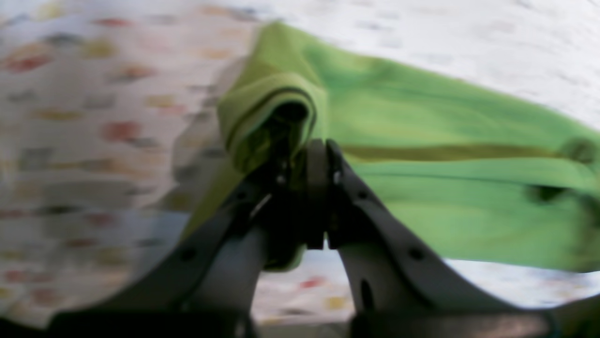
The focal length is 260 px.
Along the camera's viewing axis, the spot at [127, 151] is 16.8cm out.
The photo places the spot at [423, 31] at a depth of 20.7cm.
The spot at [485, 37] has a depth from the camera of 22.2cm.
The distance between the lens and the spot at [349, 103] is 18.8cm.
